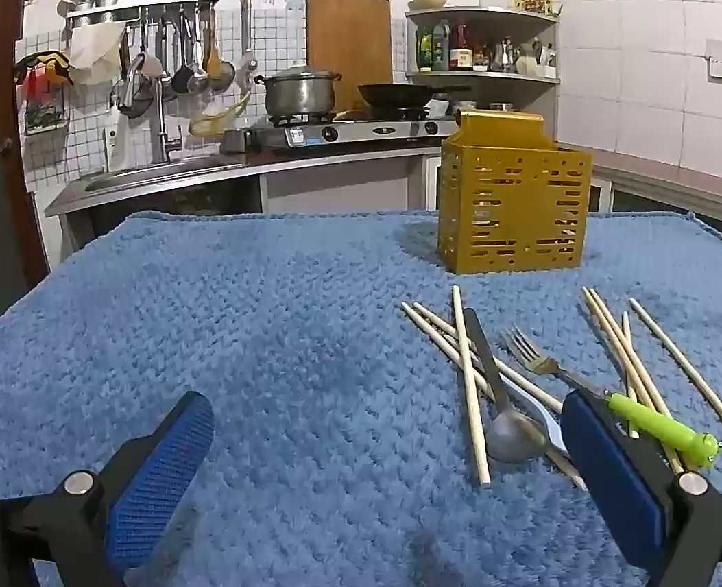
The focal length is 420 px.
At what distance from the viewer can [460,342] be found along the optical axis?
0.294 metres

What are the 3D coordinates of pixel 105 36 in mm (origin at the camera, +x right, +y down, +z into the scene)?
(-891, -861, 1055)

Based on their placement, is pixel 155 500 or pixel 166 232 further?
pixel 166 232

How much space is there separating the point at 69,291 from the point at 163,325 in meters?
0.159

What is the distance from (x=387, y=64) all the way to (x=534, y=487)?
2001 mm

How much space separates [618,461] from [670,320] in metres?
0.337

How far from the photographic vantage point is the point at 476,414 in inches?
8.75

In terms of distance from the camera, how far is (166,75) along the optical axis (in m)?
1.258

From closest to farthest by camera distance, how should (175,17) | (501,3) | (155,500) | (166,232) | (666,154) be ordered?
(155,500) < (166,232) < (175,17) < (666,154) < (501,3)

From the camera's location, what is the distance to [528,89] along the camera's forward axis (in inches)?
73.90

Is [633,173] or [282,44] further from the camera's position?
[282,44]

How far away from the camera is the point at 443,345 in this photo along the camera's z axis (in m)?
0.301

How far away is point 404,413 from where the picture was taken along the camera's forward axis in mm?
244

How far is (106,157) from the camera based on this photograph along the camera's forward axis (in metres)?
1.314

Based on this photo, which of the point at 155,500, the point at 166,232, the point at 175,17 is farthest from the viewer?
the point at 175,17

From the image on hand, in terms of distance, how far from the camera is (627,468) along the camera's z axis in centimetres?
7.0

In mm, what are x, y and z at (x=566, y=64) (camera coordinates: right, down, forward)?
(979, -1100, 1654)

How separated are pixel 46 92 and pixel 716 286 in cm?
187.1

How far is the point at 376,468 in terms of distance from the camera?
0.206m

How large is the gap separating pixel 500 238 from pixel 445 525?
307mm

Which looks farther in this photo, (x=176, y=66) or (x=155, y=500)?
(x=176, y=66)

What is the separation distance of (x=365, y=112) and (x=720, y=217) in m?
1.431

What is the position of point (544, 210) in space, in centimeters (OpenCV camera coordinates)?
(18.7, -8.4, 40.1)
